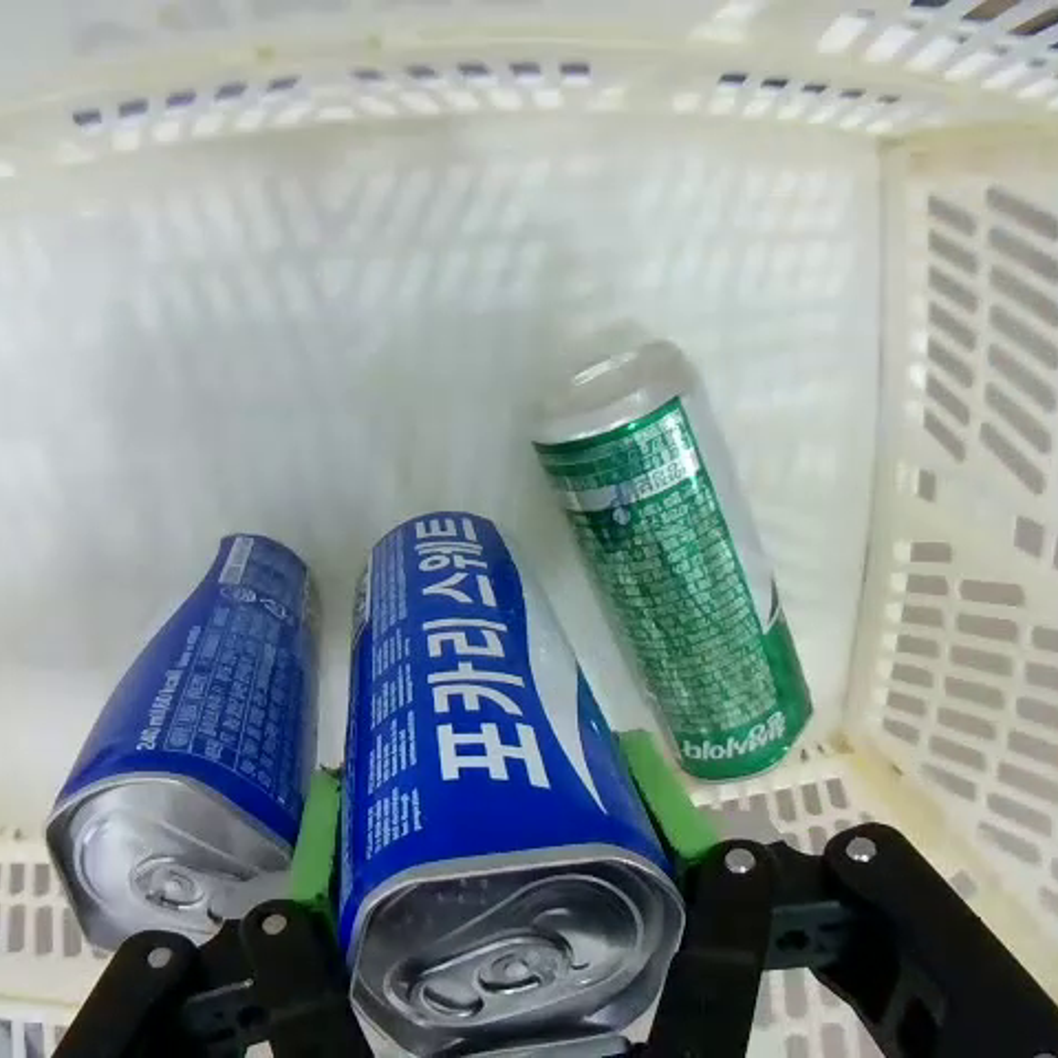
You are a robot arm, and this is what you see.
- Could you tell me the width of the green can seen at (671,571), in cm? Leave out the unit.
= 5.0
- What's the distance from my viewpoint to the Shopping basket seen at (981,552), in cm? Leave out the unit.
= 21.0
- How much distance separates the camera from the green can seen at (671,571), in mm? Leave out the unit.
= 216
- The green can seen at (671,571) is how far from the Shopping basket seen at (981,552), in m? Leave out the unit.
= 0.103
